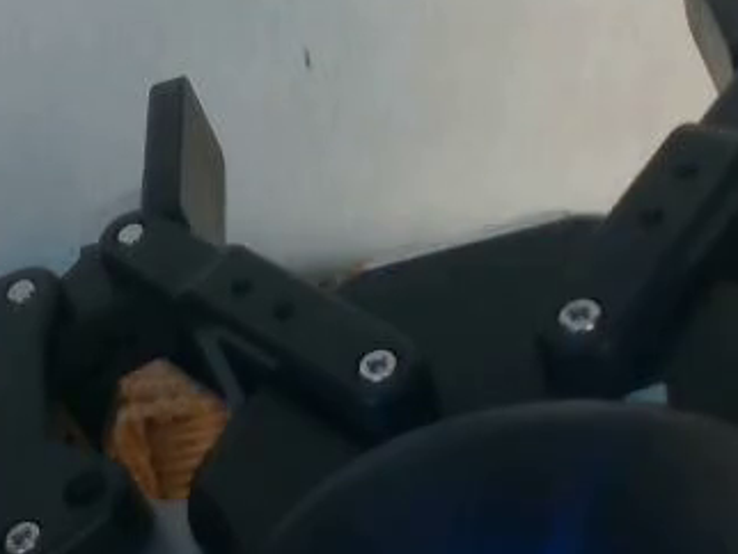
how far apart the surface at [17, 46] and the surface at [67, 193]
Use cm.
They're about 4.6 cm apart.
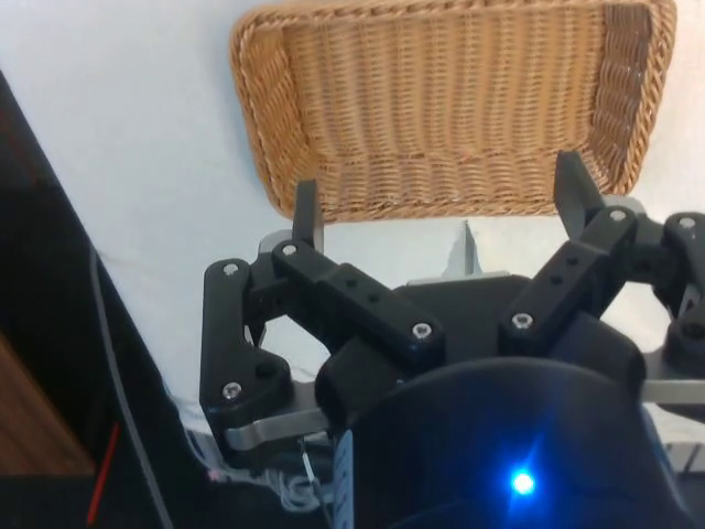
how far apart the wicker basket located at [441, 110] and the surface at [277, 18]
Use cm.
They're about 16.2 cm apart.
